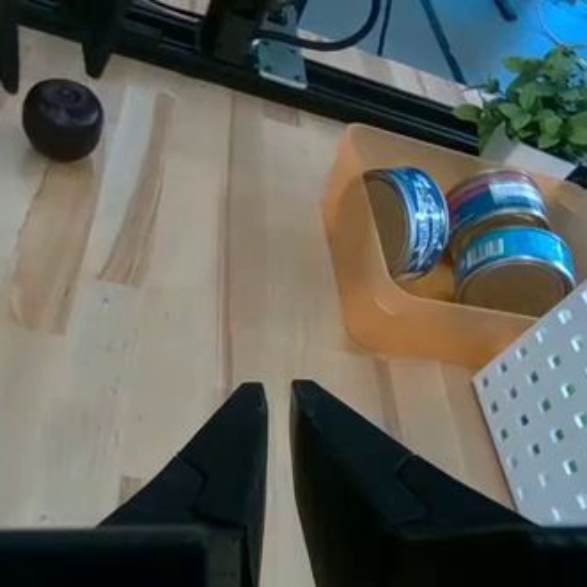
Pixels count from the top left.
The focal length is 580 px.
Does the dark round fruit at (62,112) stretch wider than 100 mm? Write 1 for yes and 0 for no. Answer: 0
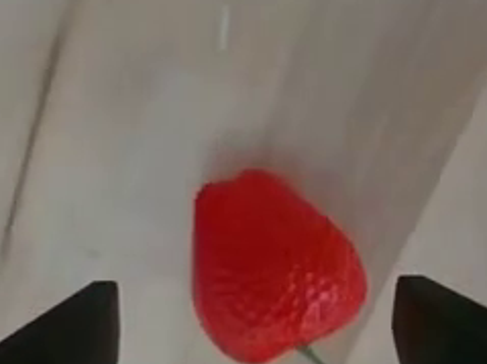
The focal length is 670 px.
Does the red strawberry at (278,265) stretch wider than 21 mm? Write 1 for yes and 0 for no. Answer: 1
